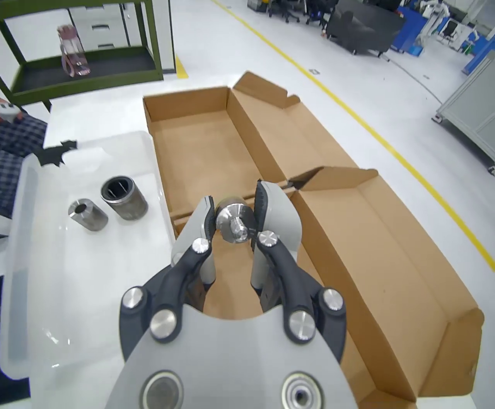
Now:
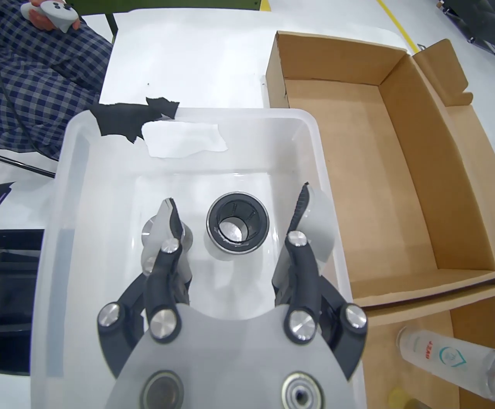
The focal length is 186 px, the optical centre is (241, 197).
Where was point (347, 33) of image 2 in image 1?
[207, 83]
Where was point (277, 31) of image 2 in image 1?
[143, 96]
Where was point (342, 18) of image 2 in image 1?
[245, 67]
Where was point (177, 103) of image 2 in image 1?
[76, 141]
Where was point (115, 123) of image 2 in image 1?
[47, 158]
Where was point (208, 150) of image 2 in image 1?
[105, 164]
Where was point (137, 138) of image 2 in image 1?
[60, 163]
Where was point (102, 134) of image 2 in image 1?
[41, 165]
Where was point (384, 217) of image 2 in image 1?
[233, 178]
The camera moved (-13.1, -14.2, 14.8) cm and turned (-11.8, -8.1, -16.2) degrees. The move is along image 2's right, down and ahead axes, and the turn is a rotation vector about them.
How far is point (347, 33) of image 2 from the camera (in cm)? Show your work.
Match in image 1: (207, 83)
Lens distortion: too large to triangulate
Depth by eye ~ 35.3 cm
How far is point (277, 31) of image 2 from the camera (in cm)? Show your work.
Match in image 1: (143, 96)
Lens distortion: too large to triangulate
Depth by eye ~ 22.9 cm
